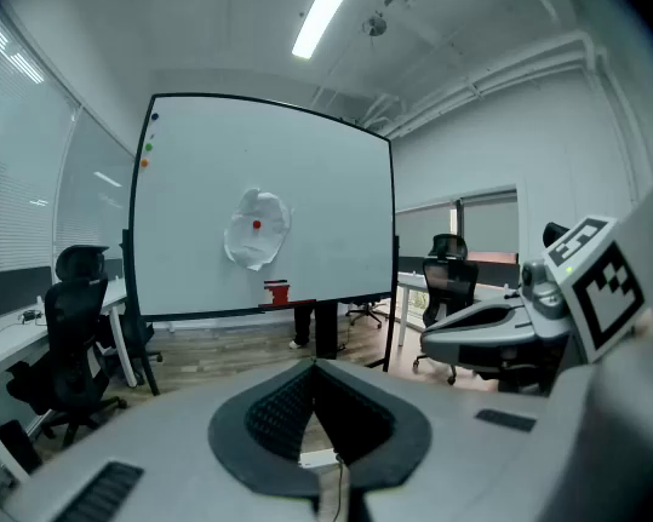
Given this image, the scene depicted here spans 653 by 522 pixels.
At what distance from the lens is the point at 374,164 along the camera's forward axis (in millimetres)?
916

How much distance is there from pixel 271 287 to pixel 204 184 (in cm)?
47.0

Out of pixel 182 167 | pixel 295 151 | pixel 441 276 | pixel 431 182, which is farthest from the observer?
pixel 431 182

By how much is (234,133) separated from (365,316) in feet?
9.88

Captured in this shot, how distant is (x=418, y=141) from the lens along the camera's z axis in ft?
8.32

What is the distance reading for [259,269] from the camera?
67.0 cm

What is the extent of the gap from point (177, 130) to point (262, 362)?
1.91m

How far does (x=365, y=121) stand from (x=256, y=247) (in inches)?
134.65

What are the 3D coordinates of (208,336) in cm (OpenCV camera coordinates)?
(-156.1, 100.2, 204.1)

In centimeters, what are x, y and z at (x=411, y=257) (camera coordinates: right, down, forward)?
(128.4, -6.2, 266.4)

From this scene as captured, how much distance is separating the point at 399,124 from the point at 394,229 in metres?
2.48

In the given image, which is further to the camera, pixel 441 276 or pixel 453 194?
pixel 453 194

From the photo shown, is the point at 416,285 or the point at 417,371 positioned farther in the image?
the point at 416,285

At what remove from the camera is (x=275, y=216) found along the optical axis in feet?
2.25

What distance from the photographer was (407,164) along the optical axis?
2.79m

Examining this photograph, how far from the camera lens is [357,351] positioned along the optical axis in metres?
1.87

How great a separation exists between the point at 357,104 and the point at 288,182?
295.6 cm

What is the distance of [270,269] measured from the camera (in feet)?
2.26

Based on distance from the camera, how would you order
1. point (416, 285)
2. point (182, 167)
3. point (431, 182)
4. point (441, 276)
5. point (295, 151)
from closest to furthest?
point (182, 167) < point (295, 151) < point (441, 276) < point (416, 285) < point (431, 182)

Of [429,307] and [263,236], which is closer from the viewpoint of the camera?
[263,236]

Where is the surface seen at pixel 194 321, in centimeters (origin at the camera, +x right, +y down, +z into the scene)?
(-190.9, 87.3, 218.3)

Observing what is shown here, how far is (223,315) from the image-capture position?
1.992 ft

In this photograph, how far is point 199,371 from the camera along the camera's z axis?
131.2 centimetres
